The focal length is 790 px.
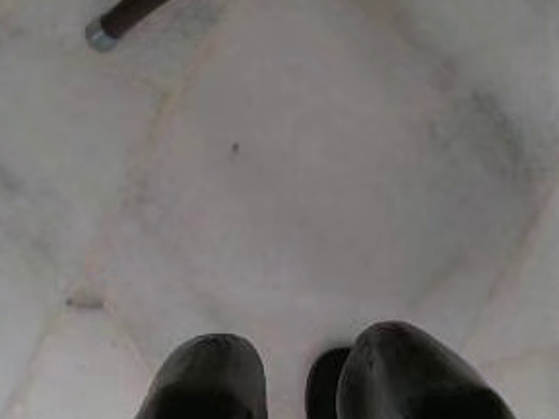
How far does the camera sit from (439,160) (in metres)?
0.64

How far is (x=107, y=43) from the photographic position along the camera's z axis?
65.5cm

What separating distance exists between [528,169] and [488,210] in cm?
4.5

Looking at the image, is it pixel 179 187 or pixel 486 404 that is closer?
pixel 486 404

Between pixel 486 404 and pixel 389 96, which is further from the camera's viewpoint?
pixel 389 96

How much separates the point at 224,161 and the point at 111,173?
9.3cm

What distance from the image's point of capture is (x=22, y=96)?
2.180 ft

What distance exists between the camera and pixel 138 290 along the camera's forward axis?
0.64 m

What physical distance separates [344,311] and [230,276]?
3.76 inches

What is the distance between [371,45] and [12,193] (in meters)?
0.32

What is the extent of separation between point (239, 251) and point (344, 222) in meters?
0.09

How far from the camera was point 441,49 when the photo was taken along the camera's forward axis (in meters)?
0.65

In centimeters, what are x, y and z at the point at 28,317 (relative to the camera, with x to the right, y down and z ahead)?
(-20.8, 8.9, 64.4)

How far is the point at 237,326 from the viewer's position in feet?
2.07

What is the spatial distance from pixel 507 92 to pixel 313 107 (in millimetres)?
153

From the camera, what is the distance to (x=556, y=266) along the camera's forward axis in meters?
0.63

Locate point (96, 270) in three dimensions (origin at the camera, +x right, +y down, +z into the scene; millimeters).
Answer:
(-150, 50, 644)

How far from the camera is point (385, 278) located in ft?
2.07

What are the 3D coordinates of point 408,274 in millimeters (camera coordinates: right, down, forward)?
(101, 52, 630)

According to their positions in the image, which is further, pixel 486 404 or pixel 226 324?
pixel 226 324

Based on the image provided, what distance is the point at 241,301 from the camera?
2.077 feet
